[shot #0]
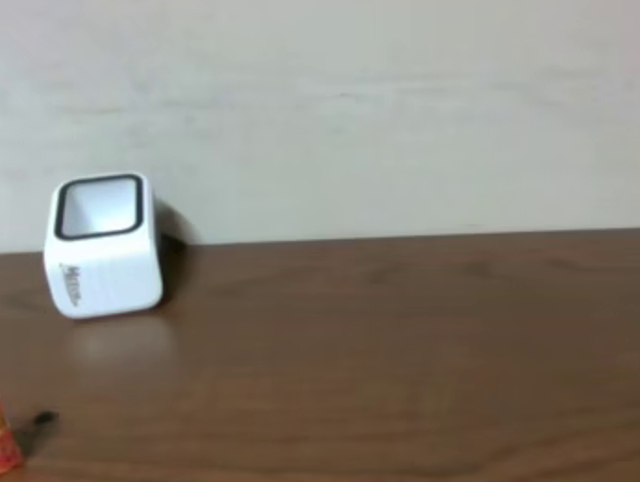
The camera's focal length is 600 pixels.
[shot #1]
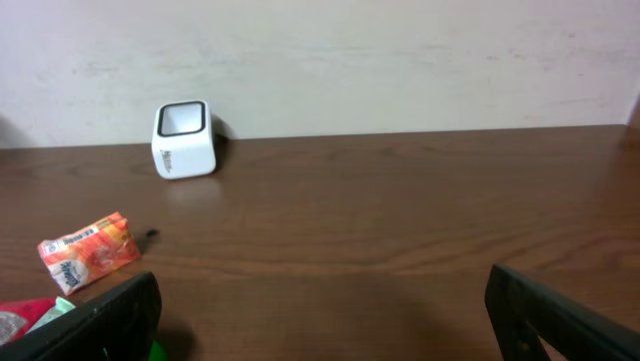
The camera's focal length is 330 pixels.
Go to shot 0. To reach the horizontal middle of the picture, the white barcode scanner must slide right.
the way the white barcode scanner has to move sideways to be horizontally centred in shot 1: right.
